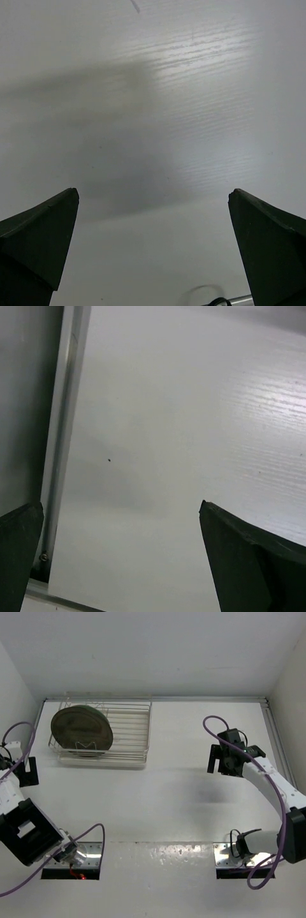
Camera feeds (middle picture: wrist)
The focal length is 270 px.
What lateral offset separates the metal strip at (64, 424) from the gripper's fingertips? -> left by 5.8 centimetres
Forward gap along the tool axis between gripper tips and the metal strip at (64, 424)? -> around 12.3 centimetres
